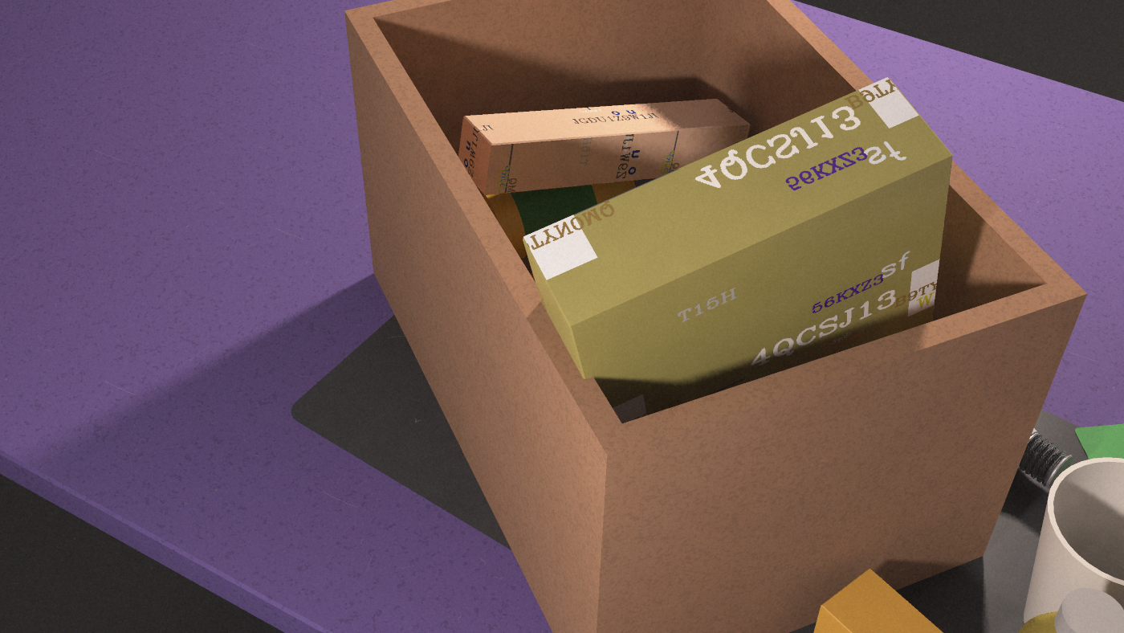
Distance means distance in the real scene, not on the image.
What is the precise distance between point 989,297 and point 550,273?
0.259 metres

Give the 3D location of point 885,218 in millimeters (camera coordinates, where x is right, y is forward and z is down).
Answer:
(147, 625, -45)

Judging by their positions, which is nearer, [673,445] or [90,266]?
[673,445]

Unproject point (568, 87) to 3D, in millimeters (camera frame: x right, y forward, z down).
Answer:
(4, 936, -156)

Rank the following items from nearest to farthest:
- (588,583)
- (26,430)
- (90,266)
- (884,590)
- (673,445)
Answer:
(673,445) → (588,583) → (884,590) → (26,430) → (90,266)

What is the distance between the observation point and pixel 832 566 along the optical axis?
754 millimetres

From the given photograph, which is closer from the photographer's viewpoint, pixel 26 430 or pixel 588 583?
pixel 588 583

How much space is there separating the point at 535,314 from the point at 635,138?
24.2cm

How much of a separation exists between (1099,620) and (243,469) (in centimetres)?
50.7

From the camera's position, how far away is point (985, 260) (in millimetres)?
719

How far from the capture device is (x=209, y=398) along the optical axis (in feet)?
2.978

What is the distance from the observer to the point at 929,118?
1.138 m

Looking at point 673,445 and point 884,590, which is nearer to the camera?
point 673,445

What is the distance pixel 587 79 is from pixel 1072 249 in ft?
1.284

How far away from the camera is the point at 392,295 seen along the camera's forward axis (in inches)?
37.41

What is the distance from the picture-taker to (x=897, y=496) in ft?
2.399

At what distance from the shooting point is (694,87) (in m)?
0.985

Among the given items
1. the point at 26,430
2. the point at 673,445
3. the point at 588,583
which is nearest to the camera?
the point at 673,445

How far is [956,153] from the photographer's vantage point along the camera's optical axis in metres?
1.106

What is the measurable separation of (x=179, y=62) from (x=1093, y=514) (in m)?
0.818

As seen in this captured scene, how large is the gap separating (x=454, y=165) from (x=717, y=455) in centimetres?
22.0

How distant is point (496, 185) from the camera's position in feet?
2.727

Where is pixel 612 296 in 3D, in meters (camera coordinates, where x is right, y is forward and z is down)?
(0.022, 0.595, -0.009)
